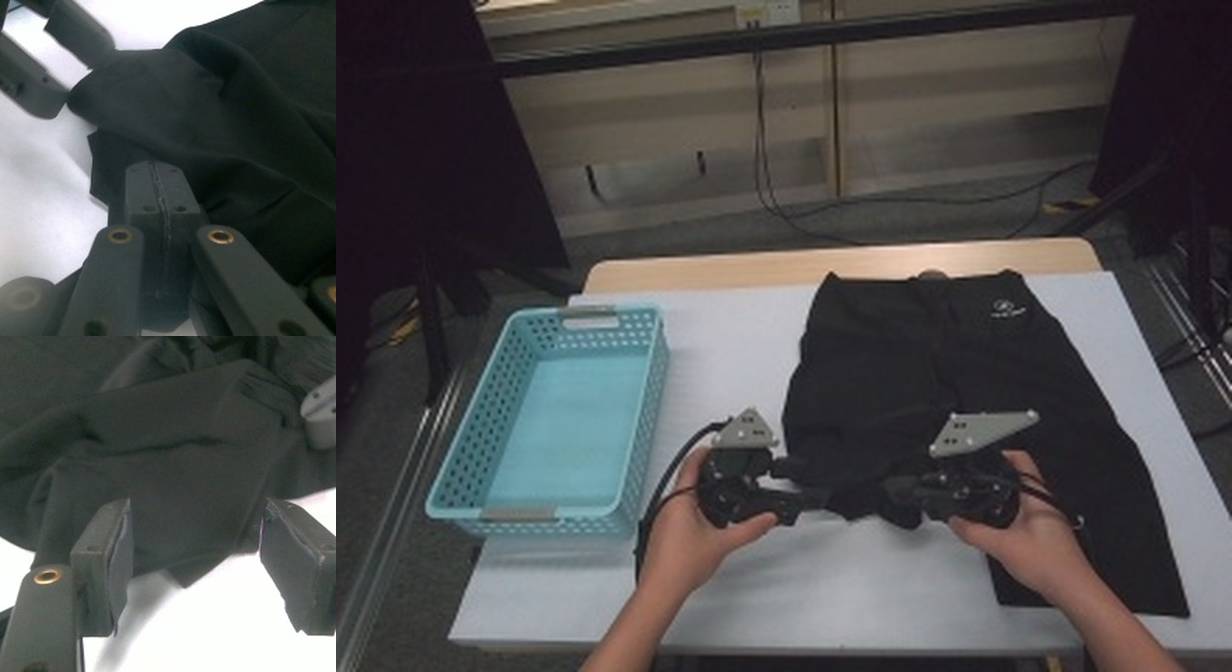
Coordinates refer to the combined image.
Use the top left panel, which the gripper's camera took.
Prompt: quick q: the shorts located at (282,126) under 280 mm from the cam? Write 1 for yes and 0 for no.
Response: 1

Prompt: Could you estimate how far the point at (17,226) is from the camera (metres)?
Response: 0.155 m.

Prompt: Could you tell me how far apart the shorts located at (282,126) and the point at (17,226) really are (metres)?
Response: It comes to 0.148 m.

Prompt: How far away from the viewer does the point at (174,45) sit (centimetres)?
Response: Close to 21.5 cm.

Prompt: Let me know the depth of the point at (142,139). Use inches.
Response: 6.3 in, roughly.

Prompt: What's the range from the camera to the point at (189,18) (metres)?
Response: Around 0.253 m.

